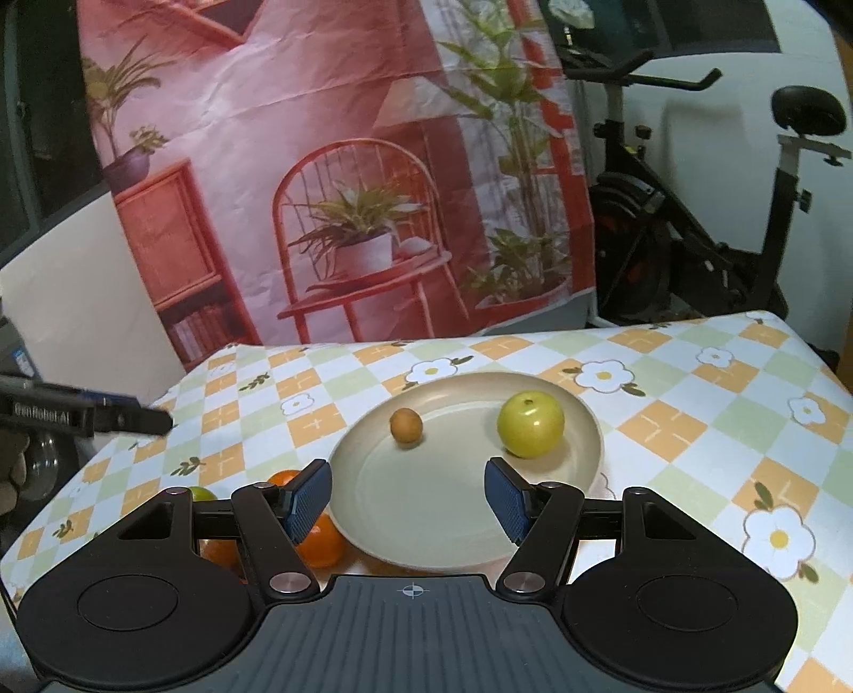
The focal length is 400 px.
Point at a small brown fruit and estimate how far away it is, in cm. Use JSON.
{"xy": [407, 427], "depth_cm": 31.6}
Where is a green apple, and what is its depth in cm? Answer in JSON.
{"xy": [531, 419], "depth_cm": 25.3}
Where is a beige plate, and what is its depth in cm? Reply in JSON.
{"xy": [416, 508], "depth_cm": 26.2}
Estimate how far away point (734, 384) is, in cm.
26.5
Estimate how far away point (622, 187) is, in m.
1.00
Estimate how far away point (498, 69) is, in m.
0.83
